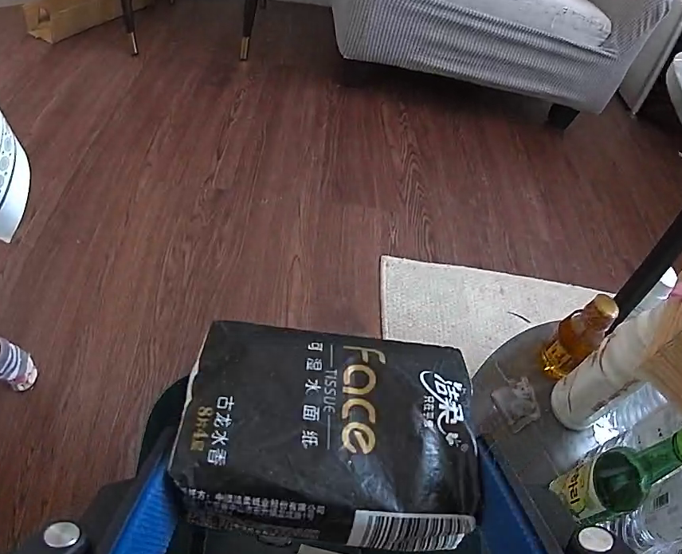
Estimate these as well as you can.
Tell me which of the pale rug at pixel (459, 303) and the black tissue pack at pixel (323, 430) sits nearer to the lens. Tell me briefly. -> The black tissue pack is closer to the camera.
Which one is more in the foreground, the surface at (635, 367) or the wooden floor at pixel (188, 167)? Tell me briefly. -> The surface at (635, 367).
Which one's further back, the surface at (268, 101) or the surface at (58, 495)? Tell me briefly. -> The surface at (268, 101) lies farther out.
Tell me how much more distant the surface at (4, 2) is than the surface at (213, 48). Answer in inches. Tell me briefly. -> Around 8.1in, I think.
